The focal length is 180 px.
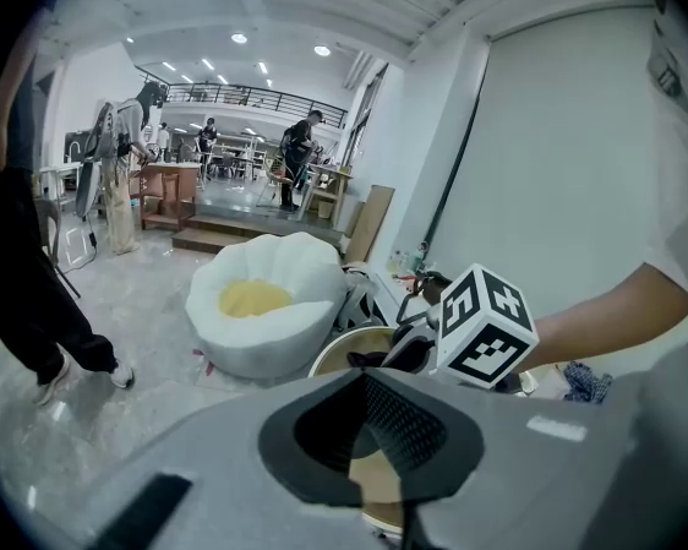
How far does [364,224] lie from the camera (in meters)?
2.02

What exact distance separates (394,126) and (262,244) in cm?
189.2

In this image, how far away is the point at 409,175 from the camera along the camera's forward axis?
1.29 meters

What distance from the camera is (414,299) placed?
1101mm

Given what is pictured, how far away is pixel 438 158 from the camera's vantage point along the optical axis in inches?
44.11

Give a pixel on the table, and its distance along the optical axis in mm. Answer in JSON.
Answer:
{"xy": [342, 343], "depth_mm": 566}

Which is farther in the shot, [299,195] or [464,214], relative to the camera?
[299,195]

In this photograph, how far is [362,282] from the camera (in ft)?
3.75

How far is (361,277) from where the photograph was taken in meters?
1.15

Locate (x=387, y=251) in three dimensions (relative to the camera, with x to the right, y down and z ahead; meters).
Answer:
(0.350, -0.190, 1.455)

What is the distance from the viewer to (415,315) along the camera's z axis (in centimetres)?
94.6

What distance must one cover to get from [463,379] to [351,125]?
7067 mm

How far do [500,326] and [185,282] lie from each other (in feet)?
5.64

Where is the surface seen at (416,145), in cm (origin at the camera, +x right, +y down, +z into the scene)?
(56.7, -105.0, 123.9)

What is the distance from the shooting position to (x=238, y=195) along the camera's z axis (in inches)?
118.43

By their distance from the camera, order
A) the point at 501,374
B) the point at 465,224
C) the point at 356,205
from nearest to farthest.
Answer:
the point at 501,374
the point at 465,224
the point at 356,205

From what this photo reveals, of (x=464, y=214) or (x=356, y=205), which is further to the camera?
(x=356, y=205)

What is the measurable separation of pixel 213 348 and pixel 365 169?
2706 mm
